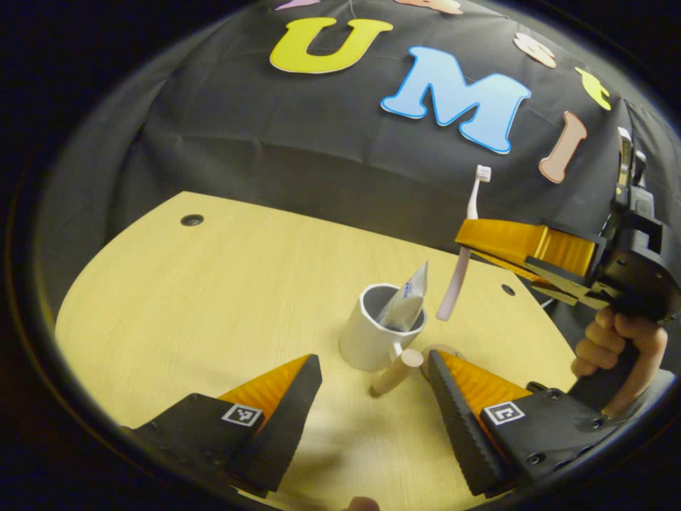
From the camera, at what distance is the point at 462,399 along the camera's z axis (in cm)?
7.2

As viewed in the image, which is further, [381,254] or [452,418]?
[381,254]

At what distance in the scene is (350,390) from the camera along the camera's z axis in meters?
0.231

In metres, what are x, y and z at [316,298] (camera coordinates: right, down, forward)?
(-0.041, 0.078, 0.358)

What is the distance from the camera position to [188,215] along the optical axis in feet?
1.515

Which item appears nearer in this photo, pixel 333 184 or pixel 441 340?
pixel 441 340

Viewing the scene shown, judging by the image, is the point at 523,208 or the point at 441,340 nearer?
the point at 441,340

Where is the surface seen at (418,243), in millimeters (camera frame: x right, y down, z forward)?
(223, -41, 620)

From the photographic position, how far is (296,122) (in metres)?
0.463

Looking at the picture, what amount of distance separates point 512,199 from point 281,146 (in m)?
0.665

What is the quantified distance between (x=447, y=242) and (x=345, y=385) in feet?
1.761

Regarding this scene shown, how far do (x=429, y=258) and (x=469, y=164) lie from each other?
0.315 m

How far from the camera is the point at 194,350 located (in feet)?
0.709

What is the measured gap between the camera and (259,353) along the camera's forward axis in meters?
0.246

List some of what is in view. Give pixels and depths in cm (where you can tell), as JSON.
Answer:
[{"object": "coaster", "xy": [427, 360]}, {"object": "toothbrush", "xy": [457, 284]}, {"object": "white cup", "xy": [376, 339], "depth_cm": 21.5}, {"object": "toothpaste tube", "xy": [406, 307]}]

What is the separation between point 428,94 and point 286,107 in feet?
1.138

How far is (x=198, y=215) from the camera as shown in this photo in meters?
0.474

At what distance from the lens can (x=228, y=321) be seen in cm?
27.4
